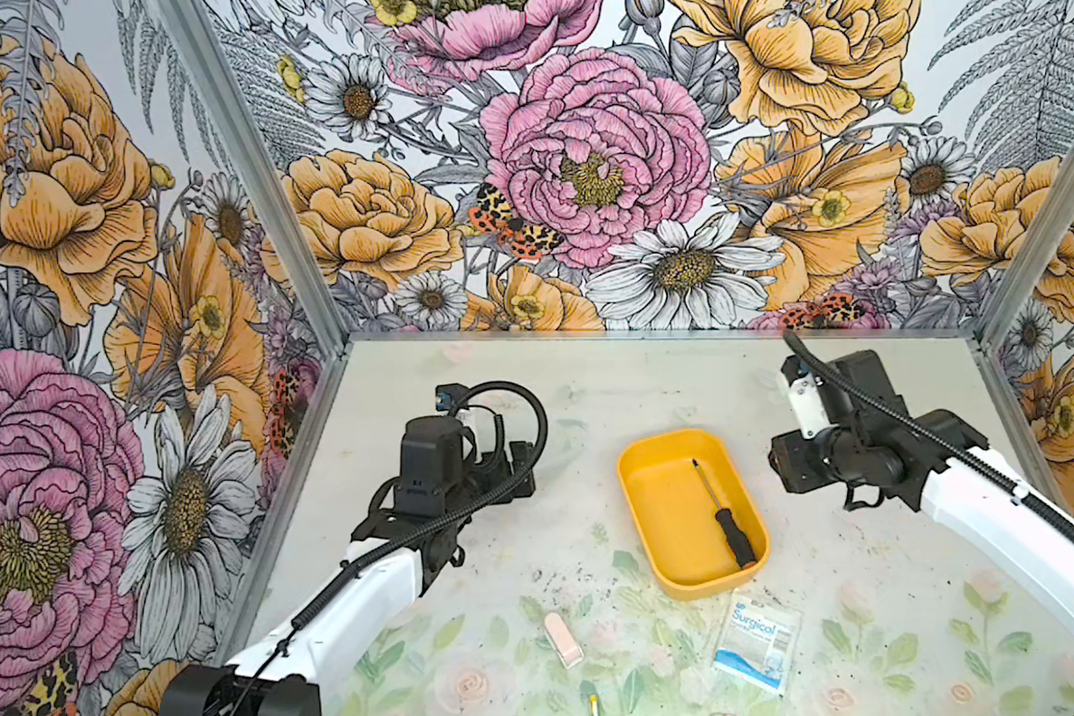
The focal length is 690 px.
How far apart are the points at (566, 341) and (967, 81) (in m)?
0.735
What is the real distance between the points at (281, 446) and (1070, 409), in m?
1.244
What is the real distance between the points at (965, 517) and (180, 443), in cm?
88.8
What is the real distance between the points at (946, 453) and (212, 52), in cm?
97.9
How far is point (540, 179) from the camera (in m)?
1.044
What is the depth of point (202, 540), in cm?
90.1
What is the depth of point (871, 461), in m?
0.601
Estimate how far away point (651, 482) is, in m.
1.035
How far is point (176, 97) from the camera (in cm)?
84.8
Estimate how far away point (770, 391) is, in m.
1.171
